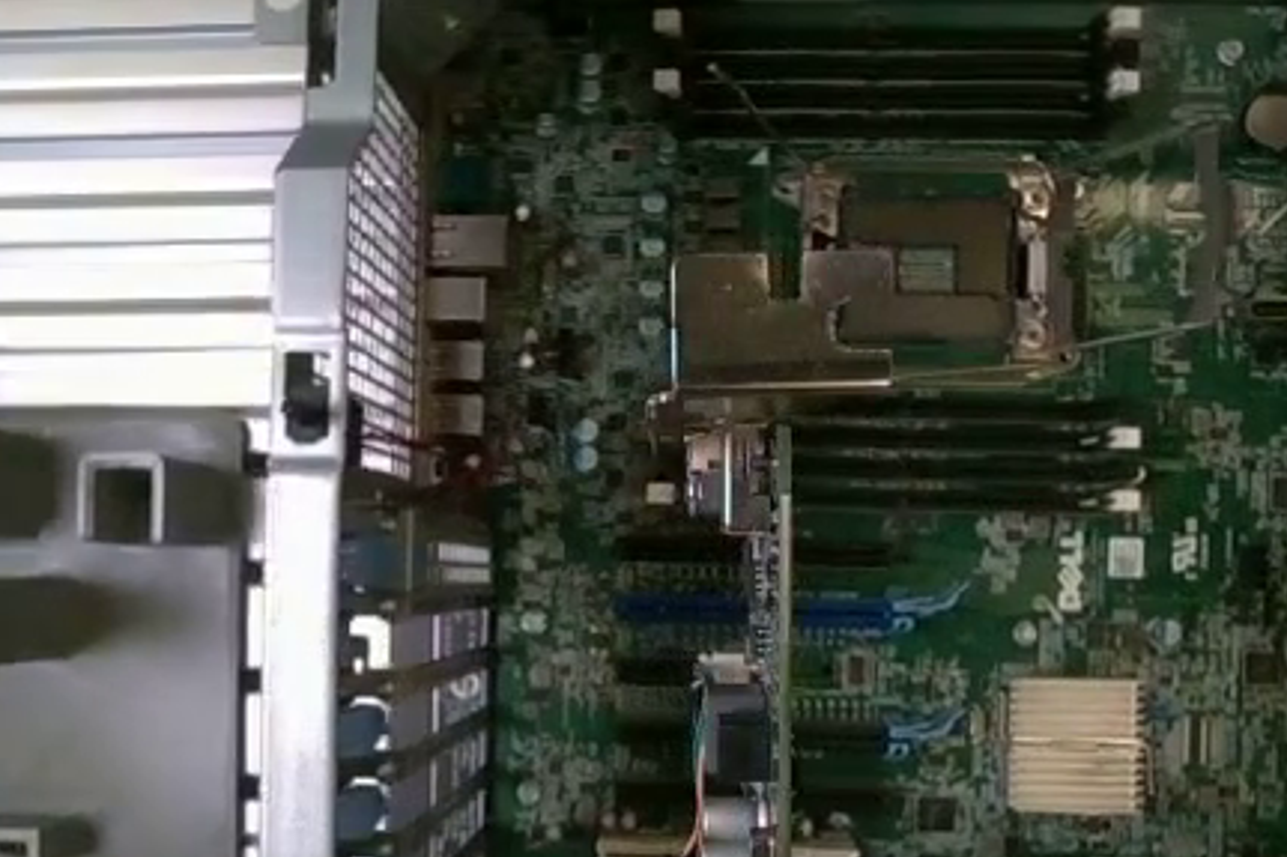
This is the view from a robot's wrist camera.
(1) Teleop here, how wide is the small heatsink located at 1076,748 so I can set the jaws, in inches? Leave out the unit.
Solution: 1.8
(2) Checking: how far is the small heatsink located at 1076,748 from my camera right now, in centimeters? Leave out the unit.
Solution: 38.9
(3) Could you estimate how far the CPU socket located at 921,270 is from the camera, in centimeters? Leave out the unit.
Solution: 39.4
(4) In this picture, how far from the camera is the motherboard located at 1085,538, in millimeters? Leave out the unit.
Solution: 392
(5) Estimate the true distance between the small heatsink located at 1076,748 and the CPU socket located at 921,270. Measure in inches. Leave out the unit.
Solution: 6.6
